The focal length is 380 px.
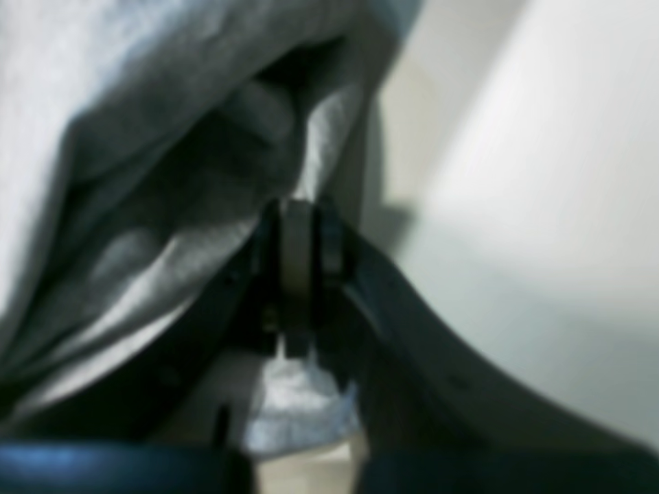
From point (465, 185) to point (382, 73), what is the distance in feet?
0.13

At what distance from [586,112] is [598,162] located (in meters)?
0.01

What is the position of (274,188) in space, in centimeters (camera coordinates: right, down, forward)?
(-1.7, -1.8, 11.6)

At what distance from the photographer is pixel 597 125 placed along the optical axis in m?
0.10

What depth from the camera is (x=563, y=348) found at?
0.10 m

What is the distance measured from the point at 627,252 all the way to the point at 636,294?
0.01 meters

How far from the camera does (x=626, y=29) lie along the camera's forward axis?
4.10 inches

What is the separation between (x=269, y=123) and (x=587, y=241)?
93 mm

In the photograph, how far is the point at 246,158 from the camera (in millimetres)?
117

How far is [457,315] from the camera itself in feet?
0.35

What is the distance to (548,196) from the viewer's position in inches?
4.12

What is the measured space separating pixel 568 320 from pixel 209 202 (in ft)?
0.35

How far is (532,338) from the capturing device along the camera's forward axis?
0.10 meters

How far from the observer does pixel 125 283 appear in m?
0.12

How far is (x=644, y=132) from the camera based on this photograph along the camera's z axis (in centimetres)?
10.2

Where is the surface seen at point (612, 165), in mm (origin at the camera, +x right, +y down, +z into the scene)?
(74, -21, 103)

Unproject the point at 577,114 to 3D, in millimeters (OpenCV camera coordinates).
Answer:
(66, -35, 104)

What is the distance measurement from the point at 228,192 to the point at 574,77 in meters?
0.10
